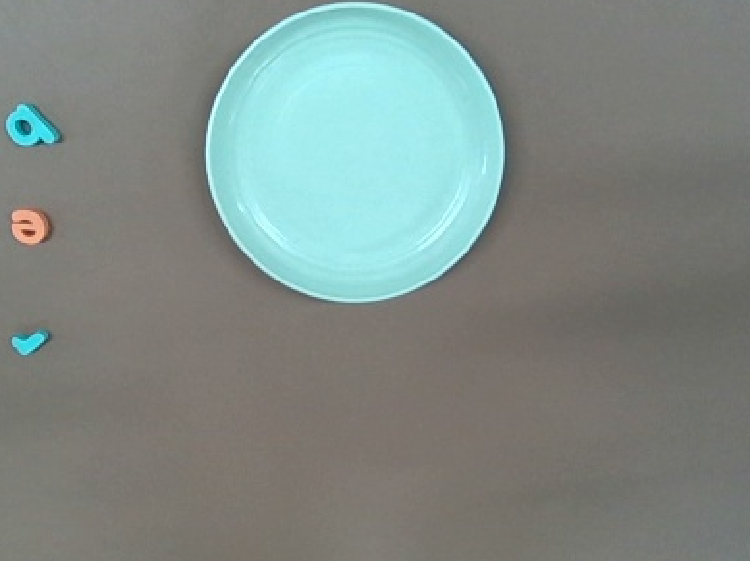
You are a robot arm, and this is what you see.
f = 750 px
Question: Can I get the width of the blue plate at (357, 143) (inches)?
Answer: Around 8 inches

Question: how far away is the blue plate at (357, 143) from the camera in this shot
Measure in inches.
Answer: Around 20 inches

